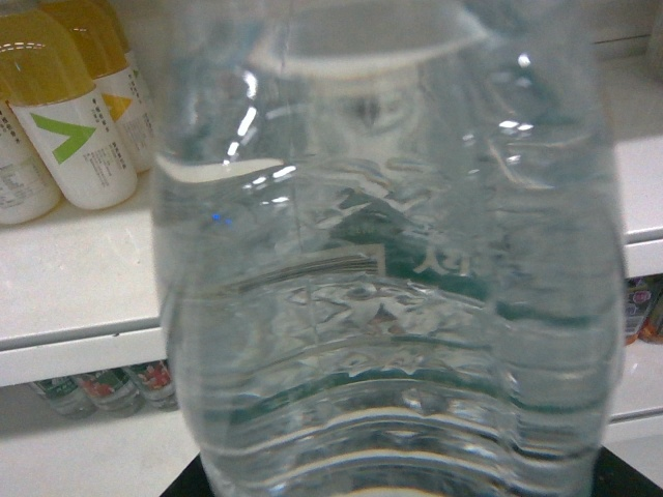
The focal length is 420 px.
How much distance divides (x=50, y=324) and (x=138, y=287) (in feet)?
0.202

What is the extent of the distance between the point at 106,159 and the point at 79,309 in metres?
0.154

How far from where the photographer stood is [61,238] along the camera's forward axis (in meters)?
0.375

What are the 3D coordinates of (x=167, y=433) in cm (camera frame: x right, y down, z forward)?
(-22.0, 22.6, 52.5)

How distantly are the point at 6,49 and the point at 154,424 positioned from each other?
439 mm

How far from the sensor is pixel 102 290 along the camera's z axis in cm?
31.1

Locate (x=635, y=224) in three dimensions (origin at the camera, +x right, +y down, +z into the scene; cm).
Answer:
(19.1, -2.1, 26.5)

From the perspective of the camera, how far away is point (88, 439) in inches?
20.79

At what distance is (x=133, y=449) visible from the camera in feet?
1.680

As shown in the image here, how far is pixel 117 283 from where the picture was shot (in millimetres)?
316

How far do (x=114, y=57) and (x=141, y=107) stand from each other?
48mm

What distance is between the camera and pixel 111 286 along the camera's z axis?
0.313m

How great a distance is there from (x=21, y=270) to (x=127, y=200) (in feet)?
0.370

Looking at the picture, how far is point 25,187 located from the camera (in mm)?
377

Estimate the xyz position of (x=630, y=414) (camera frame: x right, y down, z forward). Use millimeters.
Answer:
(359, 195, 507)

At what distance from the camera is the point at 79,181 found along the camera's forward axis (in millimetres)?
369

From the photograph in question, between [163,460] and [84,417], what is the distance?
0.135 metres

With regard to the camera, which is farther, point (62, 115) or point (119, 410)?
point (119, 410)

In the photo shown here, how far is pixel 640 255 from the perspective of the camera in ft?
0.860

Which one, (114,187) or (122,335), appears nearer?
(122,335)
